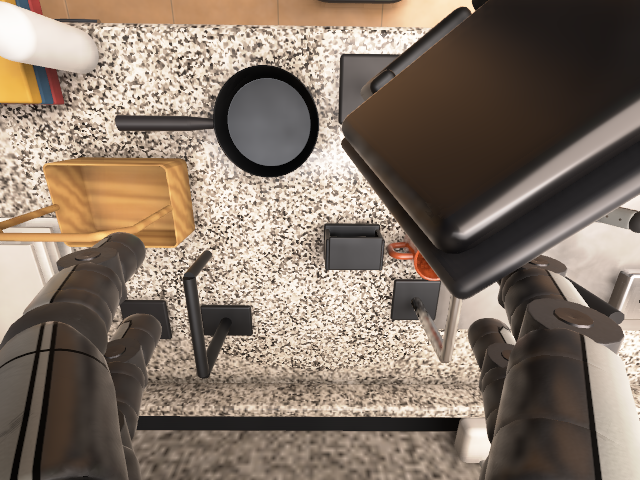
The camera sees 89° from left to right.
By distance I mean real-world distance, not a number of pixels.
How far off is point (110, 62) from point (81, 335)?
1.907 feet

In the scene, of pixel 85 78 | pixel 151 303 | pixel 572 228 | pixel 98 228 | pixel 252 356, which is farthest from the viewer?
pixel 252 356

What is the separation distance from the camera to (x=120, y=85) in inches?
19.86

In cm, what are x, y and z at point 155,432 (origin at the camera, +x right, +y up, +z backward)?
(-39.4, -46.1, -78.0)

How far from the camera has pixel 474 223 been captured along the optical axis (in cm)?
9.3

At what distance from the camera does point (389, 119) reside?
0.511ft

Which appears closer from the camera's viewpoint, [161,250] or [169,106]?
[169,106]

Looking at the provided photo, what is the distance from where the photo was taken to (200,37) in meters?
0.48

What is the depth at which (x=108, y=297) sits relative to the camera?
88 mm

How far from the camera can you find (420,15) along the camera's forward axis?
124.6cm

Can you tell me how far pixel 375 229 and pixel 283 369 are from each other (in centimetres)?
36.8

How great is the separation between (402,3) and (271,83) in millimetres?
1057

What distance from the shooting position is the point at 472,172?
0.331 ft

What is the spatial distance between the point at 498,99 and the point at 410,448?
33.01 inches

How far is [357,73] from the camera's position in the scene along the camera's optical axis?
486 mm

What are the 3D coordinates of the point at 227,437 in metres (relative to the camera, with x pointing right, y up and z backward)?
(-0.219, -0.467, -0.769)

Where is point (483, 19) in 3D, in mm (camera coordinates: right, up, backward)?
(81, 109, -161)

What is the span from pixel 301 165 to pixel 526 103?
46.1cm

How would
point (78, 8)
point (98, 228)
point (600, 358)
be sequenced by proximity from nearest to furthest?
point (600, 358), point (98, 228), point (78, 8)

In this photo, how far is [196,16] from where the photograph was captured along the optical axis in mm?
1244

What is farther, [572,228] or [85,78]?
[85,78]

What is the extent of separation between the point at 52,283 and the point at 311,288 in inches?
21.82

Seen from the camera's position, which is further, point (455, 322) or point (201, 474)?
point (201, 474)
